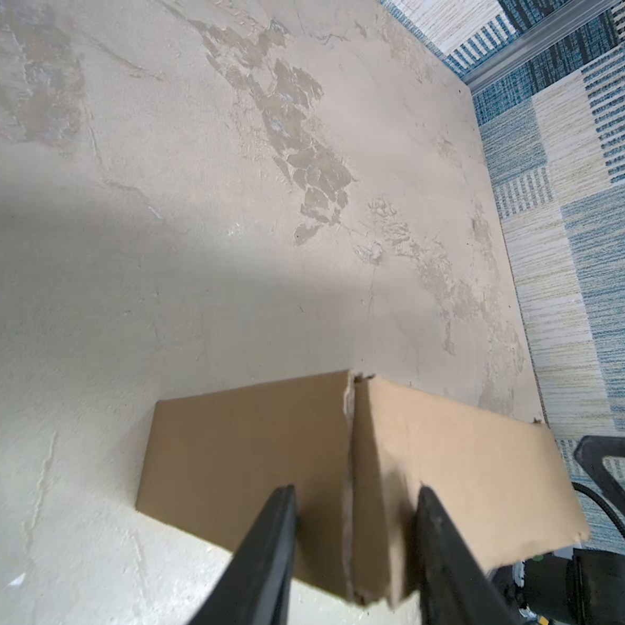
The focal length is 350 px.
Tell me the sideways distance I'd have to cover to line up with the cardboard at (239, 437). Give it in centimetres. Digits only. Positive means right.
-4.0

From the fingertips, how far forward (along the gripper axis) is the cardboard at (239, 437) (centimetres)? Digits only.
3.4

